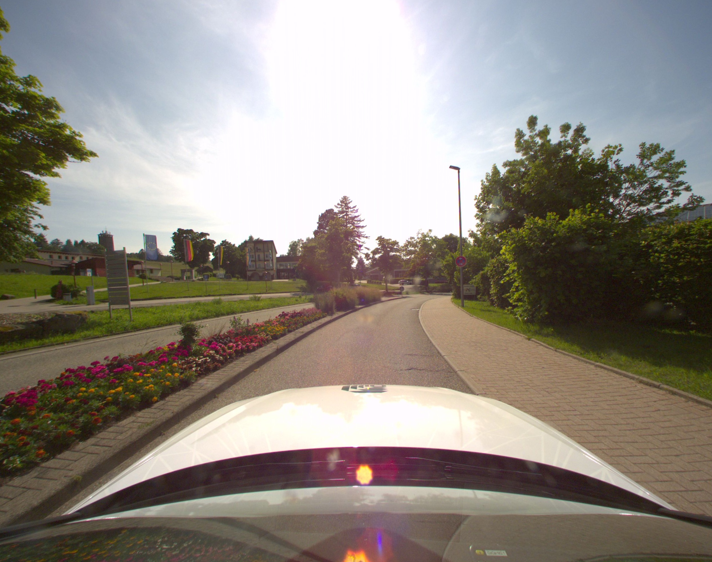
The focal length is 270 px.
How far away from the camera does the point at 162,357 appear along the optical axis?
4274 millimetres

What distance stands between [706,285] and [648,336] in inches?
60.0

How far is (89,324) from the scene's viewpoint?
9668 millimetres

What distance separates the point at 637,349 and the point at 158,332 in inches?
521

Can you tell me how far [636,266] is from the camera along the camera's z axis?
5840 millimetres

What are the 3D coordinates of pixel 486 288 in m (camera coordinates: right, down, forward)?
(7.22, 0.40, 14.95)

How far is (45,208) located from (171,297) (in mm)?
26244

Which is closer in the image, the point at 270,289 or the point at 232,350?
the point at 232,350

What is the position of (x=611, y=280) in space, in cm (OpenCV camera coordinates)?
(749, -2, 788)

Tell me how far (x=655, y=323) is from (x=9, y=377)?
13428mm

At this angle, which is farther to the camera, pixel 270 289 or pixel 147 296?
pixel 270 289

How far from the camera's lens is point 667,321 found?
6232 mm

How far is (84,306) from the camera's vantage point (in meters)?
23.3

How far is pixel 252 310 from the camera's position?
16.4 meters

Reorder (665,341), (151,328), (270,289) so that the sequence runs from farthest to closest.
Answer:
(270,289) > (151,328) > (665,341)

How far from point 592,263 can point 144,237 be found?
137 ft

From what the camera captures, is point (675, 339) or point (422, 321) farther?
point (422, 321)

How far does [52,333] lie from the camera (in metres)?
7.96

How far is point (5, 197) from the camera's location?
8.49m

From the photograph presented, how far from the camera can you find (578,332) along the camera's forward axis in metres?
6.15

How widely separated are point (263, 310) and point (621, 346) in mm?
16143

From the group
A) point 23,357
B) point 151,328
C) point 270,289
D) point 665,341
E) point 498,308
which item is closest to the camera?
point 665,341

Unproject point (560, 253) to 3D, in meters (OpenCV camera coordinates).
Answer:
(5.19, -0.69, 6.83)
